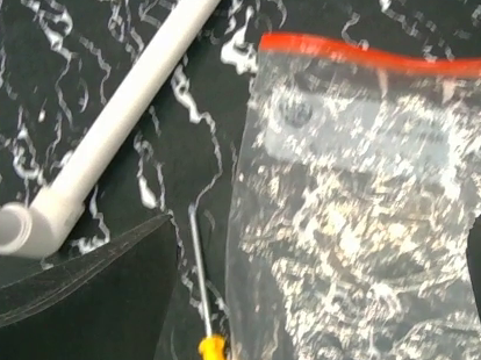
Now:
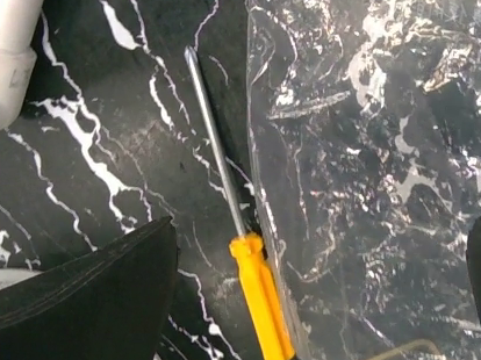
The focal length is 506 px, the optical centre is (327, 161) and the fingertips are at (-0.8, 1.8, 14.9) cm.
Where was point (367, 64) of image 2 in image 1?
[305, 216]
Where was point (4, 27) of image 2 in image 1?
[76, 185]
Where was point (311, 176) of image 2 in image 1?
[265, 288]
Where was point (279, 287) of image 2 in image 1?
out of view
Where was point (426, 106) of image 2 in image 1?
[341, 242]
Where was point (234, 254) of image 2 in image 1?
[201, 351]
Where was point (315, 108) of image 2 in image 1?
[270, 243]
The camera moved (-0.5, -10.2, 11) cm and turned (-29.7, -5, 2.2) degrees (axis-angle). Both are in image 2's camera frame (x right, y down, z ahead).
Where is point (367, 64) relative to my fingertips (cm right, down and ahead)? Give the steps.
In image 1: (305, 216)
Lens distortion: small
Corrected for the turn = (305, 216) rotated by (29.7, 5, -2.2) degrees = (347, -59)
Parallax in y = -59 - 64 = -123 px
Pixels from centre = -59 - 161 = -220 px
Depth = (focal length × move down - pixels from centre × move ahead) / parallax = (506 × (-10.2) - (-220) × 11) / (-123) = (-5161.2 - (-2420)) / (-123) = -2741.2 / (-123) = 22.3 cm
Right of the camera = (x - centre x) × depth / focal length = (367 - 327) × 22.3 / 506 = 1.8 cm
Down from the camera = (y - centre y) × depth / focal length = (64 - 161) × 22.3 / 506 = -4.3 cm
From the fingertips = (right, down, depth) - fingertips = (1.8, -4.3, 22.3) - (-0.8, 1.8, 14.9) = (2.6, -6.1, 7.4) cm
Is that point where the fingertips would close? no
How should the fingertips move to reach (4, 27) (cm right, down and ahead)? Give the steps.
In image 1: (76, 185)
Lens distortion: small
Corrected for the turn = (76, 185) rotated by (29.7, 5, -2.2) degrees = (101, -82)
Parallax in y = -82 - 27 = -109 px
Pixels from centre = -82 - 161 = -243 px
Depth = (focal length × move down - pixels from centre × move ahead) / parallax = (506 × (-10.2) - (-243) × 11) / (-109) = (-5161.2 - (-2673)) / (-109) = -2488.2 / (-109) = 22.8 cm
Right of the camera ≈ -14.8 cm
Down from the camera ≈ -6.2 cm
From the fingertips = (right, down, depth) - fingertips = (-14.8, -6.2, 22.8) - (-0.8, 1.8, 14.9) = (-14.0, -8.0, 7.9) cm
Is that point where the fingertips would close? no
